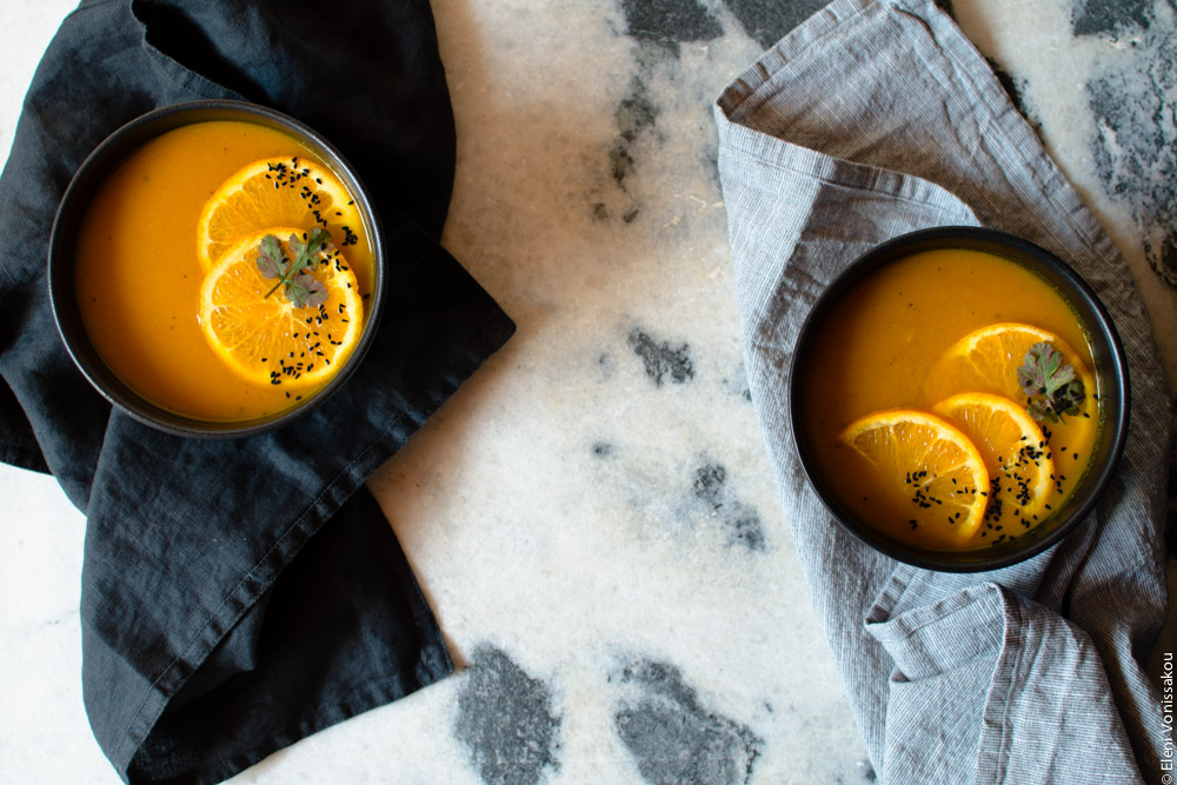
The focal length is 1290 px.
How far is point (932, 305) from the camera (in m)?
0.567
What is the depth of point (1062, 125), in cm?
63.6
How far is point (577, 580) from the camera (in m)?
0.648
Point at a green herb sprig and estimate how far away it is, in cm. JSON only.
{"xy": [1049, 384], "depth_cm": 54.8}
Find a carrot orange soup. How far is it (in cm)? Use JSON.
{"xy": [952, 400], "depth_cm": 55.8}
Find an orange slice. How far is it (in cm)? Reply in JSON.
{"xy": [1001, 378], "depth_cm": 55.7}
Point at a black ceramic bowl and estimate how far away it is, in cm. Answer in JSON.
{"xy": [1102, 368], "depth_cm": 55.7}
